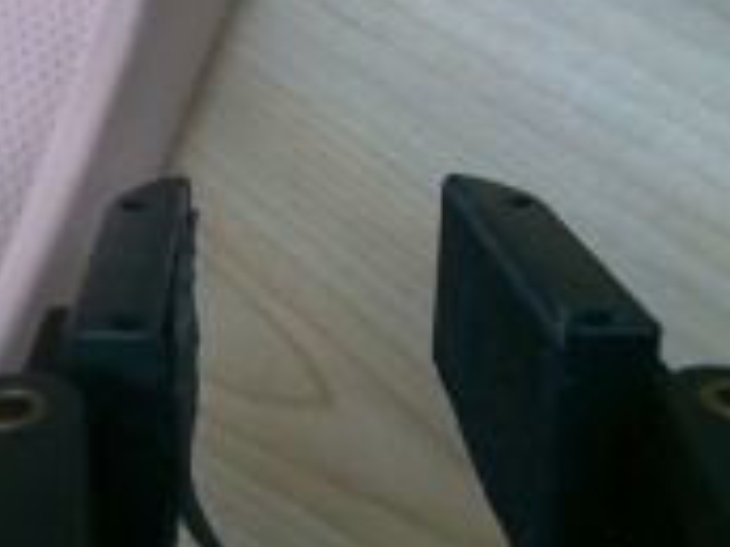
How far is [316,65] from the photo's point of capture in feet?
0.496

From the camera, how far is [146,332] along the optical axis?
0.072 m

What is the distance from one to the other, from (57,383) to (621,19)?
120 millimetres

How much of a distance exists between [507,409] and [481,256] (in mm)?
15

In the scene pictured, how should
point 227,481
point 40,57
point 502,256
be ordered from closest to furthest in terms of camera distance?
point 502,256
point 40,57
point 227,481

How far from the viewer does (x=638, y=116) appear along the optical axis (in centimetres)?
15.6

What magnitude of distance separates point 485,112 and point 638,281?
0.119 feet

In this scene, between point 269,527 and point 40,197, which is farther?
point 269,527

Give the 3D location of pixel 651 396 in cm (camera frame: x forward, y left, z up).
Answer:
(7.8, -2.2, -1.0)

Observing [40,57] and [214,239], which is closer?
[40,57]

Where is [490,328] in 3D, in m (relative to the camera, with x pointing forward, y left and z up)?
(0.091, -0.012, -0.005)

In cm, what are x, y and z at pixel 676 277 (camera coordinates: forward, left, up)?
(15.5, -4.9, 0.0)

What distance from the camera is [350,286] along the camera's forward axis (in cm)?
14.9

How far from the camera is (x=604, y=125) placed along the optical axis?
156 mm

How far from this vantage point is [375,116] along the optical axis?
0.497 feet

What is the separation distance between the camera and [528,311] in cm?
8.1

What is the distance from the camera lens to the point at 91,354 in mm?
72

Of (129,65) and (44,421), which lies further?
(129,65)

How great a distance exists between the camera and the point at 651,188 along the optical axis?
0.156m

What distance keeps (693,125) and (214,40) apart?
0.080 meters

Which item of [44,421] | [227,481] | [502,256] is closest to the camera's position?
[44,421]

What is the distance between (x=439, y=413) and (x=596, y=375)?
0.073 metres

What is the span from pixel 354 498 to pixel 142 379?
0.081 meters
